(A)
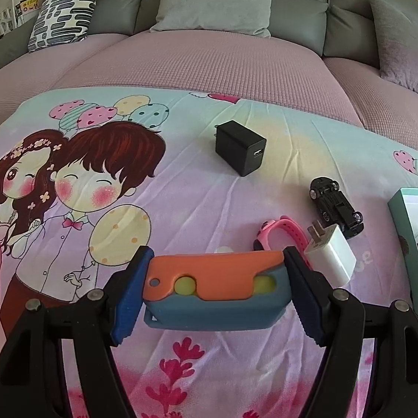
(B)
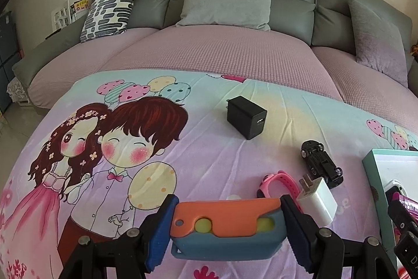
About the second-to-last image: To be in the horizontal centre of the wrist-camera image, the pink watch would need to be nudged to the left.
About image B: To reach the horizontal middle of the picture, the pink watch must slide left.
